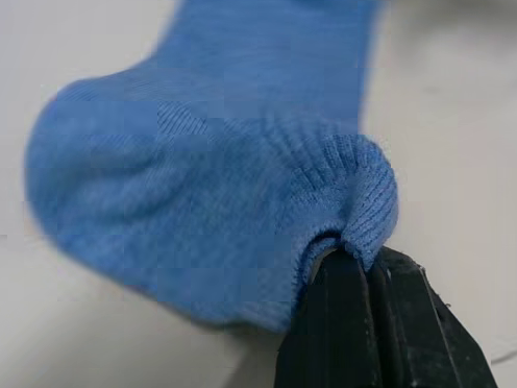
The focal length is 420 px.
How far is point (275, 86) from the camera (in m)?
0.15
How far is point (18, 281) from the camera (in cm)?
9.0
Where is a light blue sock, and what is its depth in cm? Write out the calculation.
Pixel: (195, 173)
Endpoints: (28, 148), (377, 148)
Apparent span = 377 − 28 = 349 px
Actual span ≈ 8.6 cm
Distance = focal length × actual span / apparent span = 420 × 8.6 / 349 = 10.3 cm
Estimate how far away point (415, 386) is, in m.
0.06
